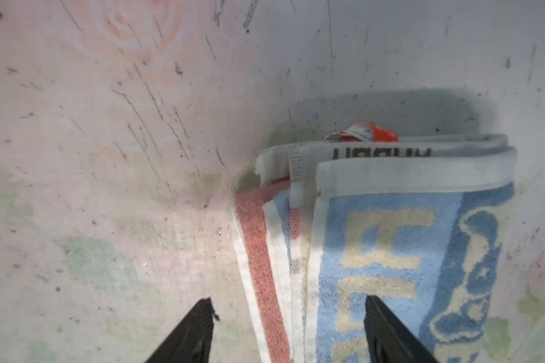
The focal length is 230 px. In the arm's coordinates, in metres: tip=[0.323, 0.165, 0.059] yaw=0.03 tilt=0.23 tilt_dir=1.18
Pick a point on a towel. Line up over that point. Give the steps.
Towel: pixel (412, 217)
Spot straight below the gripper: (280, 274)
Error right in the picture ≈ 0.062 m
Error up in the picture ≈ 0.030 m
Picture right, in the arm's axes = (cos(yaw), sin(yaw)) = (cos(0.03), sin(0.03)) = (1.000, 0.030)
Picture up, in the arm's axes = (-sin(yaw), cos(yaw)) = (-0.030, 1.000)
Move = error right × picture right + error up × picture up = 0.062 × (1.000, 0.030) + 0.030 × (-0.030, 1.000) = (0.061, 0.032) m
New position = tip + move = (0.323, 0.165) + (0.061, 0.032) = (0.384, 0.197) m
Length of the move = √(0.061² + 0.032²) = 0.069 m
Lined up before the move (within 0.02 m)? 0.069 ≥ 0.02, so no
